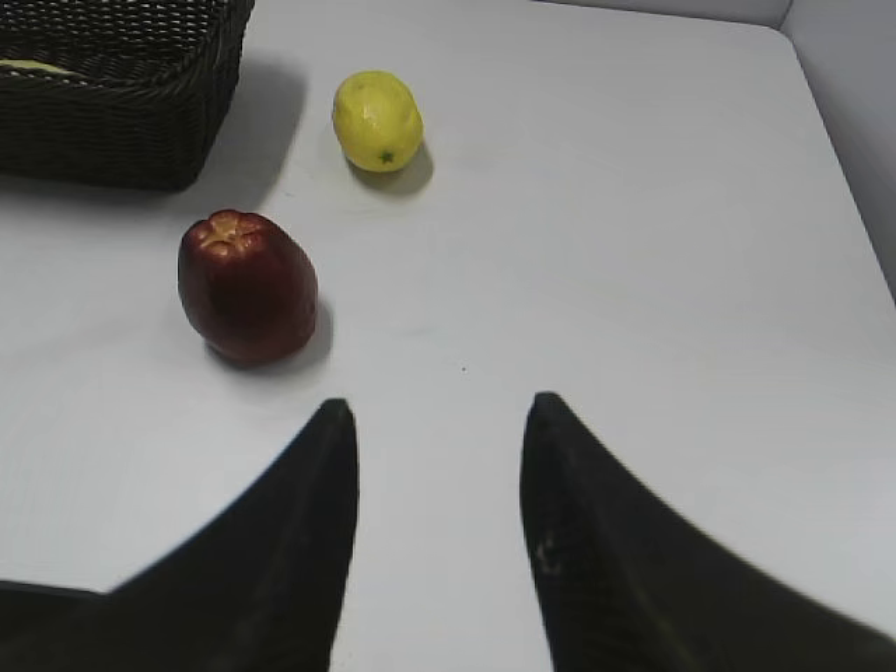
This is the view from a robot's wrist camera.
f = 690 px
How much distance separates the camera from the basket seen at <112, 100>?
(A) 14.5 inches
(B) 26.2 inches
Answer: A
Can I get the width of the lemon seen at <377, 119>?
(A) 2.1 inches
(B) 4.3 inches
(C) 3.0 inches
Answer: A
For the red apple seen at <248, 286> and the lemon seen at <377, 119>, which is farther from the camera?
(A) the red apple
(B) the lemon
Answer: B
